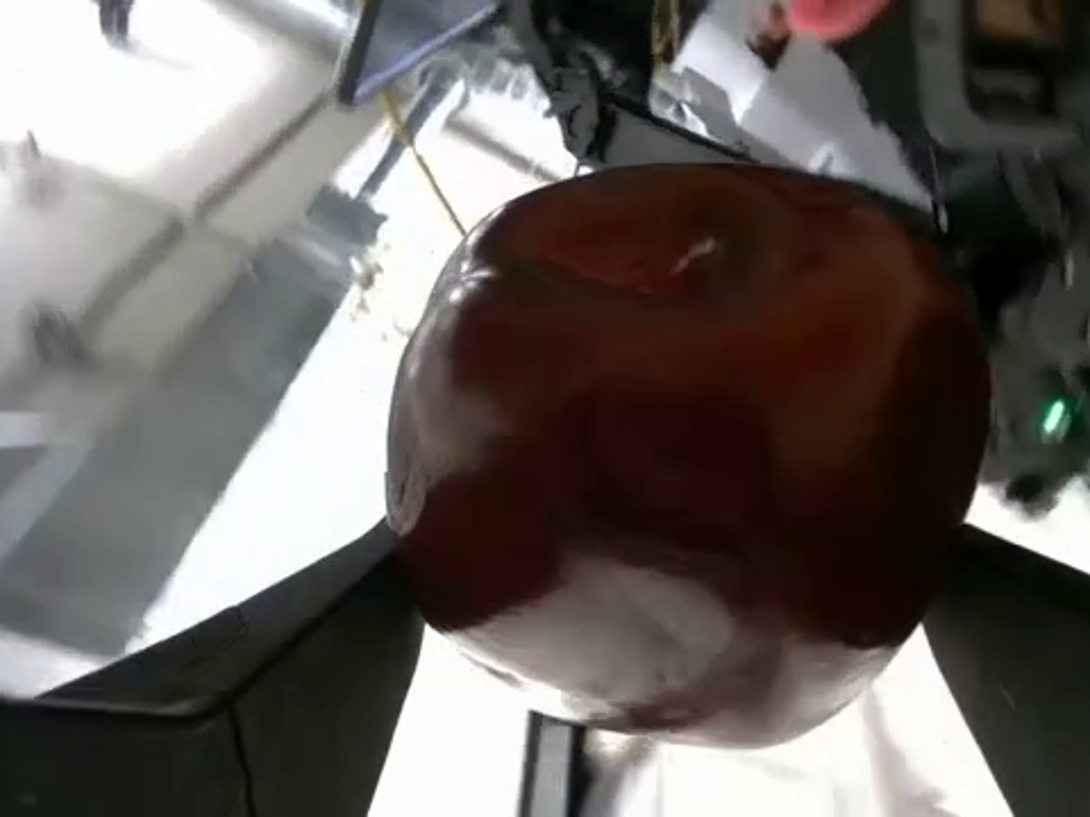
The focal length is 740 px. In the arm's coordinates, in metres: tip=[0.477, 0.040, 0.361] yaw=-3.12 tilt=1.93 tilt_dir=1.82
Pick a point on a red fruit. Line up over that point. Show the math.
Red fruit: pixel (689, 430)
Going straight down, the gripper lands at: (927, 318)
Gap right in the picture ~ -0.022 m
Gap up in the picture ~ 0.014 m (measured parallel to the ground, though from here the point appears below the landing spot)
Picture right, in the arm's axes = (cos(yaw), sin(yaw)) = (cos(-3.12), sin(-3.12)) = (-1.000, -0.022)
Picture up, in the arm's axes = (-sin(yaw), cos(yaw)) = (0.022, -1.000)
Move = gap right * picture right + gap up * picture up = -0.022 * (-1.000, -0.022) + 0.014 * (0.022, -1.000) = (0.022, -0.014) m
New position = tip + move = (0.477, 0.040) + (0.022, -0.014) = (0.499, 0.026) m
Length of the move = sqrt(0.022**2 + (-0.014)**2) = 0.026 m
Lined up before the move (within 0.02 m)? 0.026 >= 0.02, so no
